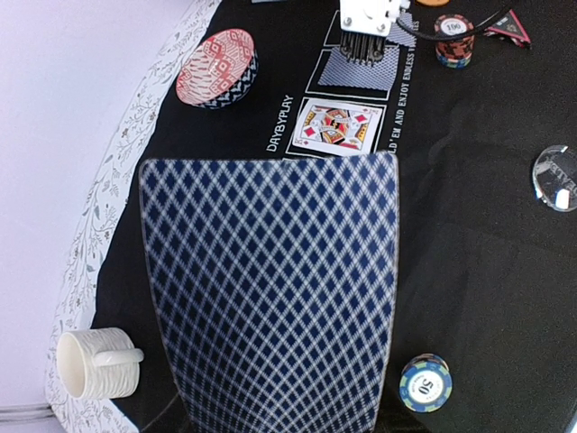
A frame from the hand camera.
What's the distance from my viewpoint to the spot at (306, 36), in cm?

36.1 centimeters

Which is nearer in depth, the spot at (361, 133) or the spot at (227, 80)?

the spot at (361, 133)

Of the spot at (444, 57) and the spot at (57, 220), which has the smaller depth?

the spot at (444, 57)

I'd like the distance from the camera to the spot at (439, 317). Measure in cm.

22.3 centimeters

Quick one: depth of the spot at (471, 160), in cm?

24.2 centimeters

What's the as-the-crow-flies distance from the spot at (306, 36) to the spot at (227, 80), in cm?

12.2 centimeters

